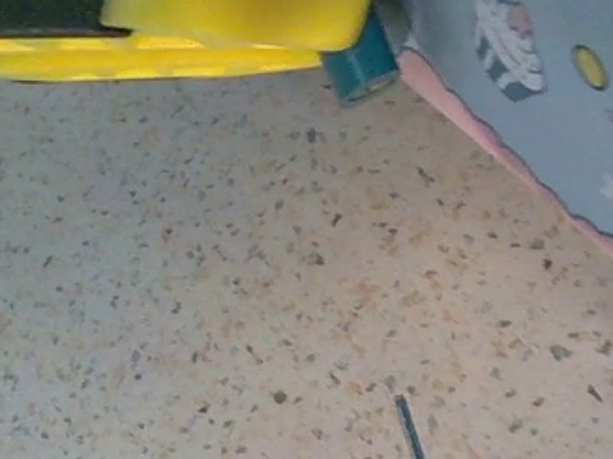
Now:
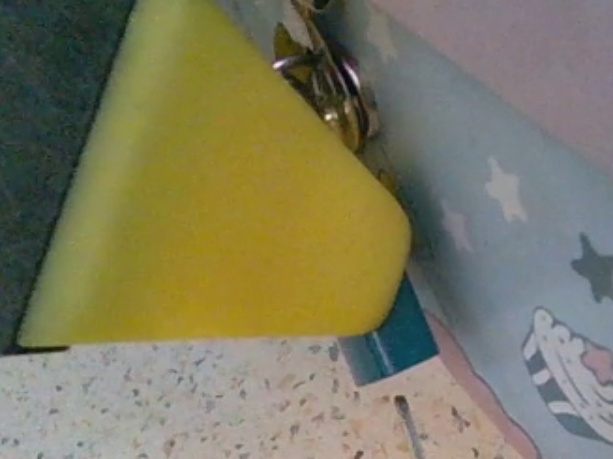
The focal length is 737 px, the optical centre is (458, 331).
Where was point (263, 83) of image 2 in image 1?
moved
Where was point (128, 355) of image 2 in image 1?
[122, 163]
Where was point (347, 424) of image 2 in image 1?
[326, 194]
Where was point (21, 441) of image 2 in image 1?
[31, 249]
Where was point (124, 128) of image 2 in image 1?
out of view
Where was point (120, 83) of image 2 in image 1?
out of view
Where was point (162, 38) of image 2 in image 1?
out of view
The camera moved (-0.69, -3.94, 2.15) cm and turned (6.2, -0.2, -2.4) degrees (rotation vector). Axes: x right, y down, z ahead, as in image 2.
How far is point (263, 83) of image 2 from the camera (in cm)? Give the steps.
In image 1: it moved, so can't triangulate
Estimated depth ≈ 6.7 cm
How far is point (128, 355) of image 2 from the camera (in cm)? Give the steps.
In image 1: (122, 163)
Lens distortion: small
Corrected for the turn = (122, 163) rotated by (-6.2, 0.2, 2.4) degrees = (137, 232)
Parallax in y = 232 − 355 = -123 px
Pixels from centre = 232 − 331 = -99 px
Depth = (focal length × move down − pixels from centre × move ahead) ÷ parallax = (737 × (-3.94) − (-99) × 2.15) ÷ (-123) = (-2903.78 − (-212.85)) ÷ (-123) = -2690.93 ÷ (-123) = 21.9 cm
